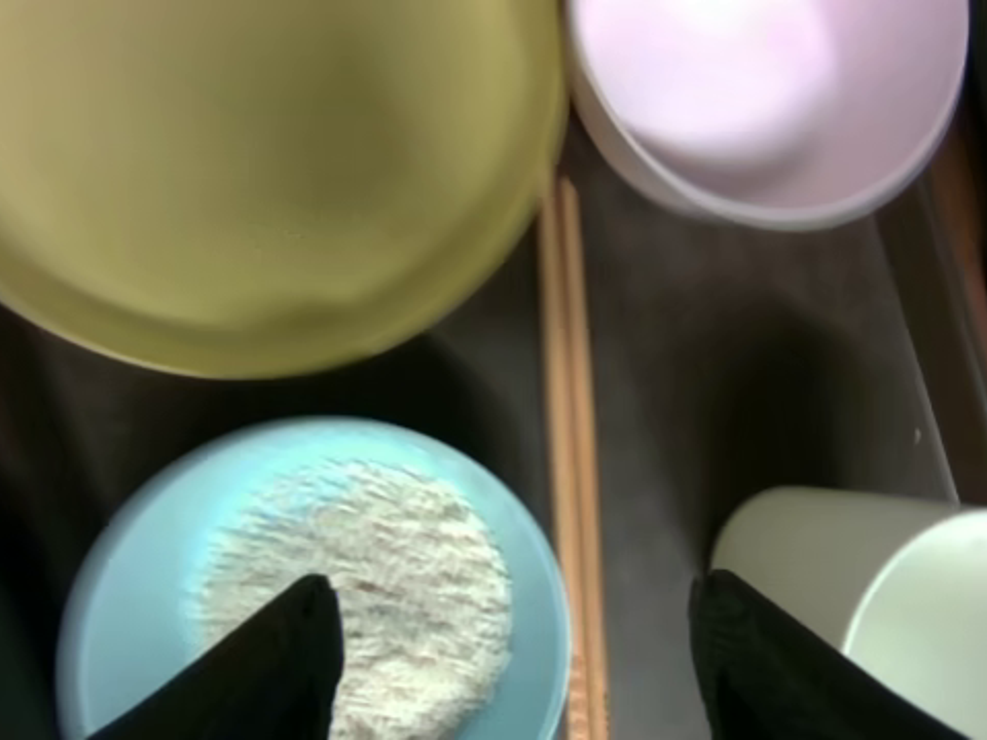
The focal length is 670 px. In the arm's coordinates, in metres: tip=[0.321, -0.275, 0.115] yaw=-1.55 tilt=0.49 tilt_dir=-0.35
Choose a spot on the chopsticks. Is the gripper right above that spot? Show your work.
Chopsticks: pixel (570, 414)
Going straight down, the gripper lands at: (437, 484)
Error right in the image ≈ 0.045 m
Error up in the image ≈ 0.020 m
Image right, in the arm's axes = (cos(yaw), sin(yaw)) = (cos(-1.55), sin(-1.55)) = (0.021, -1.000)
Image up, in the arm's axes = (-sin(yaw), cos(yaw)) = (1.000, 0.021)
Move = error right * image right + error up * image up = 0.045 * (0.021, -1.000) + 0.020 * (1.000, 0.021) = (0.021, -0.045) m
Target = tip + move = (0.321, -0.275) + (0.021, -0.045) = (0.342, -0.320) m
Distance to move = sqrt(0.021^2 + (-0.045)^2) = 0.050 m
Lined up (within 0.02 m)? 0.050 >= 0.02, so no
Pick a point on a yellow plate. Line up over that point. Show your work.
Yellow plate: pixel (218, 165)
Going straight down, the gripper lands at: (437, 484)
Error right in the image ≈ -0.065 m
Error up in the image ≈ 0.096 m
Image right, in the arm's axes = (cos(yaw), sin(yaw)) = (cos(-1.55), sin(-1.55)) = (0.021, -1.000)
Image up, in the arm's axes = (-sin(yaw), cos(yaw)) = (1.000, 0.021)
Move = error right * image right + error up * image up = -0.065 * (0.021, -1.000) + 0.096 * (1.000, 0.021) = (0.095, 0.067) m
Target = tip + move = (0.321, -0.275) + (0.095, 0.067) = (0.416, -0.208) m
Distance to move = sqrt(0.095^2 + 0.067^2) = 0.116 m
Lined up before the move (within 0.02 m)? 0.116 >= 0.02, so no
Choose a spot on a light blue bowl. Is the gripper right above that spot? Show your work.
Light blue bowl: pixel (116, 599)
Going straight down, the gripper lands at: (437, 484)
Error right in the image ≈ -0.086 m
Error up in the image ≈ -0.027 m
Image right, in the arm's axes = (cos(yaw), sin(yaw)) = (cos(-1.55), sin(-1.55)) = (0.021, -1.000)
Image up, in the arm's axes = (-sin(yaw), cos(yaw)) = (1.000, 0.021)
Move = error right * image right + error up * image up = -0.086 * (0.021, -1.000) + (-0.027) * (1.000, 0.021) = (-0.029, 0.085) m
Target = tip + move = (0.321, -0.275) + (-0.029, 0.085) = (0.292, -0.190) m
Distance to move = sqrt((-0.029)^2 + 0.085^2) = 0.090 m
Lined up (within 0.02 m)? 0.090 >= 0.02, so no
